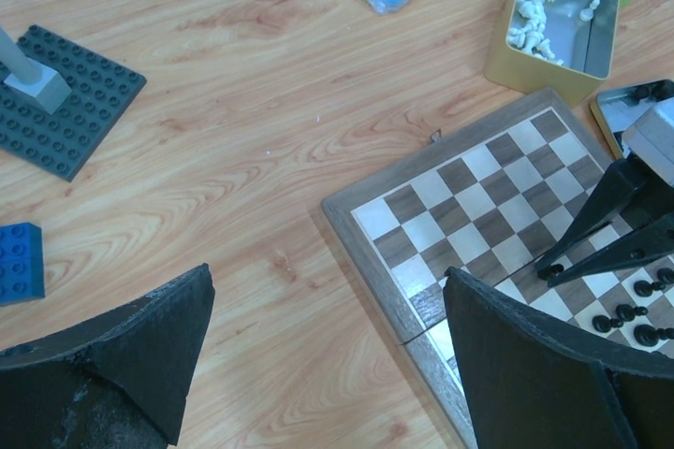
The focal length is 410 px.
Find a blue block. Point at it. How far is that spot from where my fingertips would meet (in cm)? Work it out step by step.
Where the fingertips would meet: at (328, 275), depth ≈ 14.9 cm
Blue block: at (14, 238), depth ≈ 33.3 cm
Forward = object depth − fingertip depth = 33.3 − 14.9 = 18.4 cm
Right of the fingertips ≈ -26.3 cm
Down from the fingertips ≈ -0.8 cm
Distance = √(forward² + right² + down²) = √(18.4² + (-26.3)² + (-0.8)²) = 32.1 cm
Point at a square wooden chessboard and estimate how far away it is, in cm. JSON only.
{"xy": [475, 203], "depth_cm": 38.2}
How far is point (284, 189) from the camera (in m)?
0.392
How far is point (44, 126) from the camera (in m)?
0.376
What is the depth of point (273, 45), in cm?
44.1
